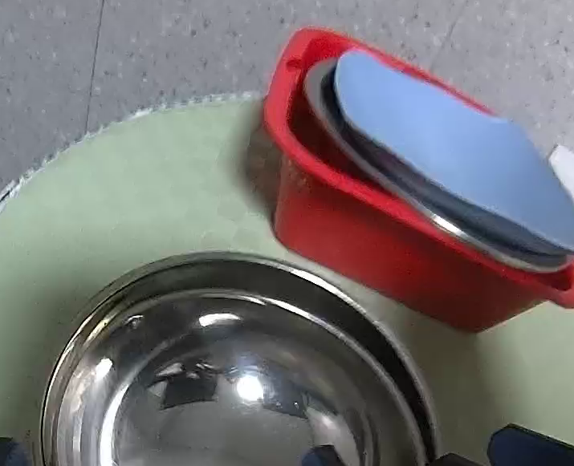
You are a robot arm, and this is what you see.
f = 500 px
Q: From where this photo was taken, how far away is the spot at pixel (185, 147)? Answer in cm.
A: Approximately 36.9 cm.
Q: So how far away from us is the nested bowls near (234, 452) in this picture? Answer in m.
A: It's about 0.203 m away.
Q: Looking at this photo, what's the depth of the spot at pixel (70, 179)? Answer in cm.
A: Maybe 31.0 cm.
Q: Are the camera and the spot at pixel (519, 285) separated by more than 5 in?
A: yes
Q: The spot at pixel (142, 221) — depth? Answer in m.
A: Around 0.306 m.
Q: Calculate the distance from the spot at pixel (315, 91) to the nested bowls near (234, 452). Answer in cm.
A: That's roughly 22.5 cm.
